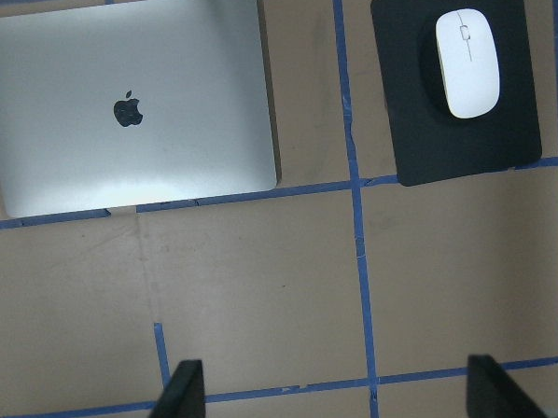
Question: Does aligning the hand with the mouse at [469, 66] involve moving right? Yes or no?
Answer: yes

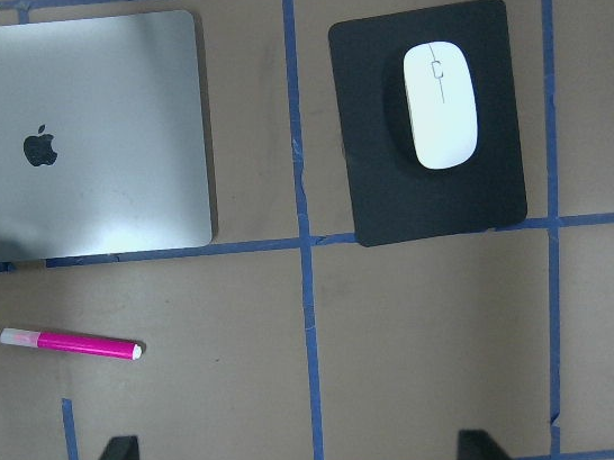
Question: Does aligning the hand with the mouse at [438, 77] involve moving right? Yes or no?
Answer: yes

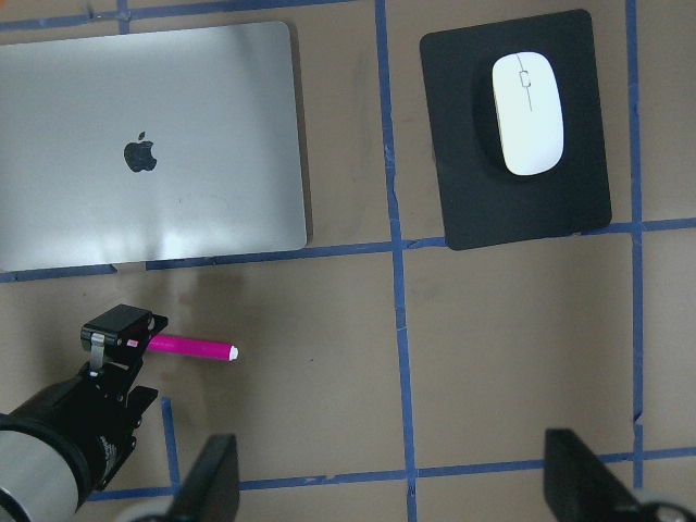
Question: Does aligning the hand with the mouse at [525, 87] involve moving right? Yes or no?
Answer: yes

